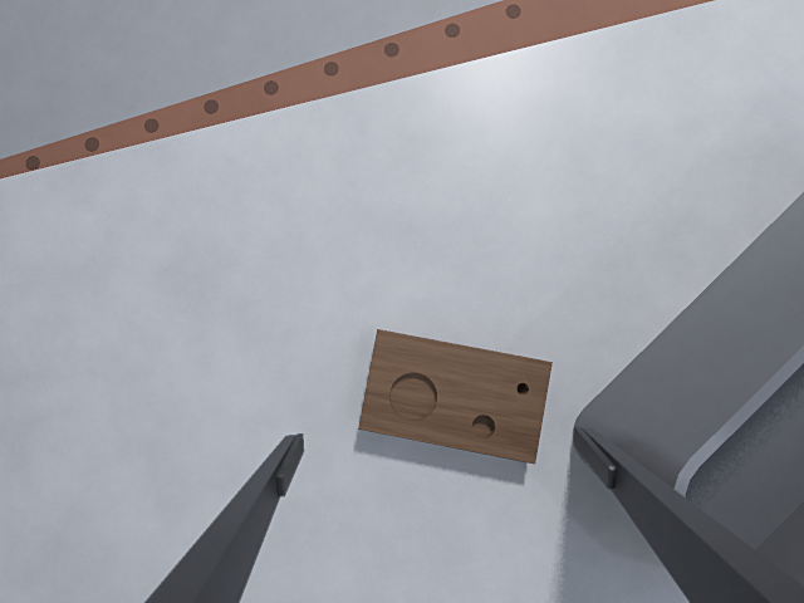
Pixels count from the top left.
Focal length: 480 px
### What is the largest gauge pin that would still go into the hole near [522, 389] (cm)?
0.7 centimeters

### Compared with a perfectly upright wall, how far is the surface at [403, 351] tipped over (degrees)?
90°

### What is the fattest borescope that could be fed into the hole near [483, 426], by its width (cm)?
1.4 centimeters

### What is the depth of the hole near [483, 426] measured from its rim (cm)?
0.7 centimeters

